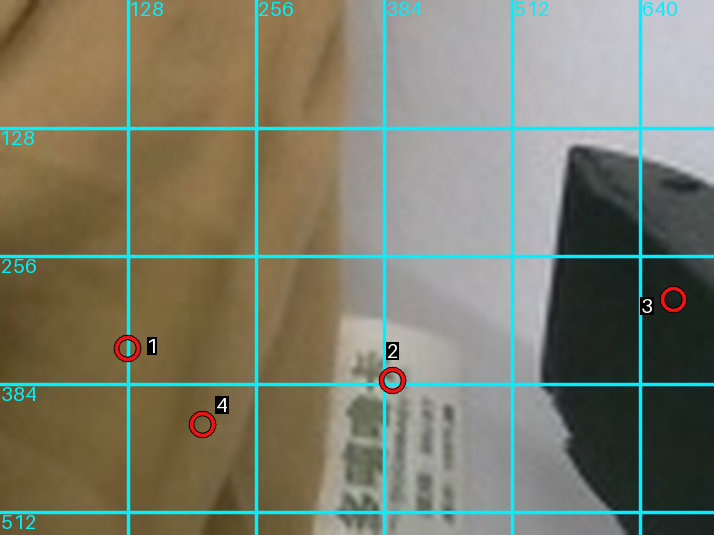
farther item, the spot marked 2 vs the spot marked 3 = The spot marked 2
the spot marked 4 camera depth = 3.9in
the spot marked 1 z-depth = 4.0in
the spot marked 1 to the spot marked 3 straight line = 1.7in
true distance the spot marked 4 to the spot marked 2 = 1.2in
